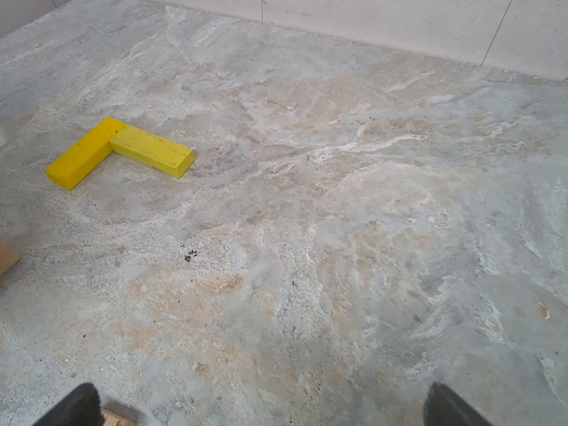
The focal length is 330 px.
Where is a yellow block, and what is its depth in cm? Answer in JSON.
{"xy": [79, 161], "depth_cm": 33.5}
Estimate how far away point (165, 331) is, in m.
0.240
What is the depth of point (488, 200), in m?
0.292
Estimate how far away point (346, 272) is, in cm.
25.9
